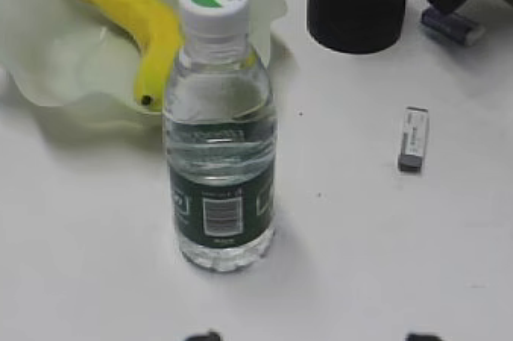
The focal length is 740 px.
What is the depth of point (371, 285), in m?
0.431
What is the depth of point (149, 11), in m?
0.550
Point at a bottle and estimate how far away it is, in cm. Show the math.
Location: (219, 102)
Opposite edges: (164, 123), (275, 123)
Apparent size = 275 − 164 = 111 px
True size ≈ 5.4 cm
Distance = focal length × true size ÷ apparent size = 740 × 5.4 ÷ 111 = 36.0 cm
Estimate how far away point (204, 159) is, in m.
0.365
